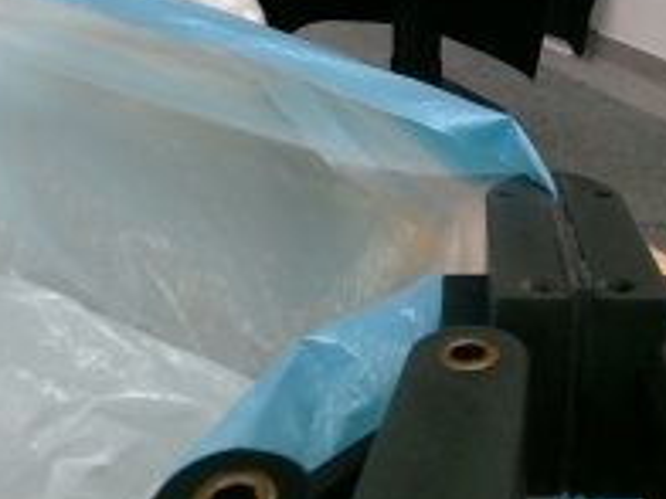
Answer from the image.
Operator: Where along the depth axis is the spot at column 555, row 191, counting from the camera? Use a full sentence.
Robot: Relative to the camera, the spot at column 555, row 191 sits at a depth of 4.7 in.
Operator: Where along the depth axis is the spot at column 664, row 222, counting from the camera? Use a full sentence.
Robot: Relative to the camera, the spot at column 664, row 222 sits at a depth of 53.9 in.
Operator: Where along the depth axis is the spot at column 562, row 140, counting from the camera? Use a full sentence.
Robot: Relative to the camera, the spot at column 562, row 140 sits at a depth of 62.8 in.
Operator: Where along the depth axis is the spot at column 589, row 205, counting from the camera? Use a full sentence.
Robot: Relative to the camera, the spot at column 589, row 205 sits at a depth of 4.1 in.
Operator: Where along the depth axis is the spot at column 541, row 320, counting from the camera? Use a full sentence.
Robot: Relative to the camera, the spot at column 541, row 320 sits at a depth of 3.1 in.
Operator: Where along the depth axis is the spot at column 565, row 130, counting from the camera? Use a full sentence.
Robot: Relative to the camera, the spot at column 565, row 130 sits at a depth of 64.0 in.
